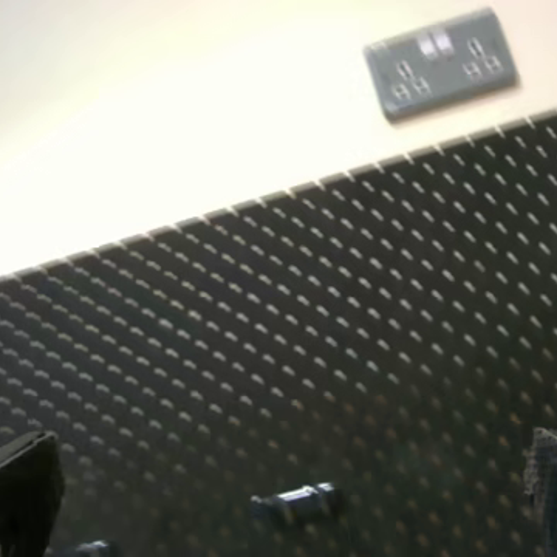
With pixel rows counted downward from the top edge, which has the larger row number, the wall socket or the bare hook?
The bare hook.

A scan reads the image's pixels row by row starting from the bottom. Which does it reach first, the wall socket or the bare hook?
The bare hook.

Suppose this picture is shown in an ordinary, unmirrored preview. Does the wall socket appear on the right or left side of the bare hook?
Right.

If the wall socket were knocked directly away from the bare hook, would it slide toward the right or left edge of the picture?
Right.

